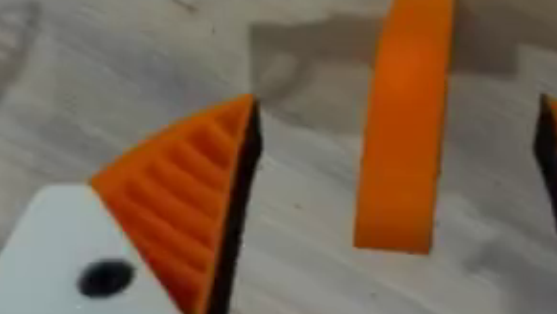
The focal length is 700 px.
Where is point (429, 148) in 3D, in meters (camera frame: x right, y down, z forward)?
(0.038, -0.002, 0.172)

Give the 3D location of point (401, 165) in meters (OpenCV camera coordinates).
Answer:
(0.030, 0.002, 0.172)

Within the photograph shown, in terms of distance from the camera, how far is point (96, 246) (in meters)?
0.131

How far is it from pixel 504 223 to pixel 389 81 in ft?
0.398

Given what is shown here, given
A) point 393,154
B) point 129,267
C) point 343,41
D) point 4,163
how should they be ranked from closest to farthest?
point 129,267 < point 393,154 < point 343,41 < point 4,163

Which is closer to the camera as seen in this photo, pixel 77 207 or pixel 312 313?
pixel 77 207

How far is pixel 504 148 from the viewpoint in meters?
0.256

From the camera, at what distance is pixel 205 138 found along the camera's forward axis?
169 millimetres

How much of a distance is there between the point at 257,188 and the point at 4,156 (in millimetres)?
110

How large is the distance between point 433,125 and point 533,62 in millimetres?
83

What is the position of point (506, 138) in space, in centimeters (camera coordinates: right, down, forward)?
(8.5, -0.6, 25.4)

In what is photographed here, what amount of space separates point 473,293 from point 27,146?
0.198 metres

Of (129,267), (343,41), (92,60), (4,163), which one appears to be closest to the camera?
(129,267)

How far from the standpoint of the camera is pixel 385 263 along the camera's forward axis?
301 millimetres

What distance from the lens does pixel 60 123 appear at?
0.993ft

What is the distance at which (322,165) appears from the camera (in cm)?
28.1

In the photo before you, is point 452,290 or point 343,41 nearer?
point 343,41

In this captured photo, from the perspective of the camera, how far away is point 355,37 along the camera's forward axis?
248mm

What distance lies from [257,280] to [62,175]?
3.73 inches

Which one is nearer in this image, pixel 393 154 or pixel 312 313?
pixel 393 154

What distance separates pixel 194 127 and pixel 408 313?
179mm

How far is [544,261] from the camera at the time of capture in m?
0.279

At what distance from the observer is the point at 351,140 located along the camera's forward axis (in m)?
0.272
